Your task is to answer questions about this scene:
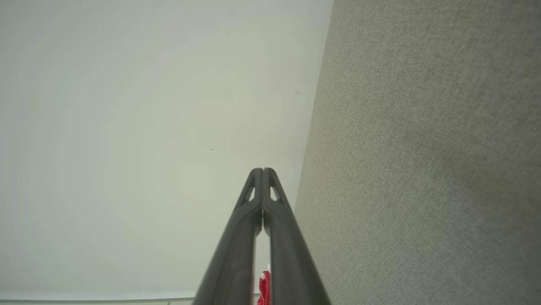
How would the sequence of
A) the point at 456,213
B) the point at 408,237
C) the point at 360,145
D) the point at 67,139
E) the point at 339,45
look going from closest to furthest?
the point at 456,213
the point at 408,237
the point at 360,145
the point at 339,45
the point at 67,139

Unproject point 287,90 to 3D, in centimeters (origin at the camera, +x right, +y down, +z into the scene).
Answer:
(4.9, -15.9, 53.8)

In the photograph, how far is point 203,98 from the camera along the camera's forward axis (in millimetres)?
545

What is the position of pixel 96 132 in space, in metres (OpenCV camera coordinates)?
(-0.479, -0.055, 0.569)

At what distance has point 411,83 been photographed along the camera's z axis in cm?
14.8

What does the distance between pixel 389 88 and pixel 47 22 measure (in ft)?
2.28

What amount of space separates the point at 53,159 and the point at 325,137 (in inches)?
30.31

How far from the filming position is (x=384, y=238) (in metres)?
0.17

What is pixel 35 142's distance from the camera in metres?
0.56

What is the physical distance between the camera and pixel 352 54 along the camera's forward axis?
23.7cm

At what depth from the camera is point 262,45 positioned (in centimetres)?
48.0

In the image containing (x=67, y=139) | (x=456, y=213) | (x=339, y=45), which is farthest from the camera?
(x=67, y=139)

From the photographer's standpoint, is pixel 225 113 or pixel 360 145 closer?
pixel 360 145

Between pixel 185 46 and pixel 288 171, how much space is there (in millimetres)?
452

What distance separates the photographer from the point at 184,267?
0.86 meters

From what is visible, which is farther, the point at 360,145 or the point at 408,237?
the point at 360,145

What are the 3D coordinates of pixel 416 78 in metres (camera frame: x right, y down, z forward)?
(0.106, -0.052, 0.144)

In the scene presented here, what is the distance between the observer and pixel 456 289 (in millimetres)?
117

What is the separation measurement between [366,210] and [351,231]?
0.04 m

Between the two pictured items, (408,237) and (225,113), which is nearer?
(408,237)

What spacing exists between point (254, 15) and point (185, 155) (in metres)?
0.42

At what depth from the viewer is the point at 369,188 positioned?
0.20 meters

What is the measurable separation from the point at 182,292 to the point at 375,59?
1.06m
